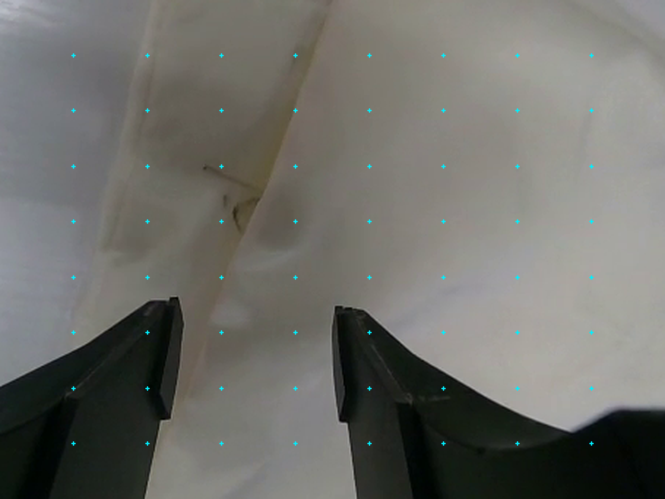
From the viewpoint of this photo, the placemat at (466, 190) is 7.4 inches away.
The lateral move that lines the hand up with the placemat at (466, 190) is 2.7 inches to the right.
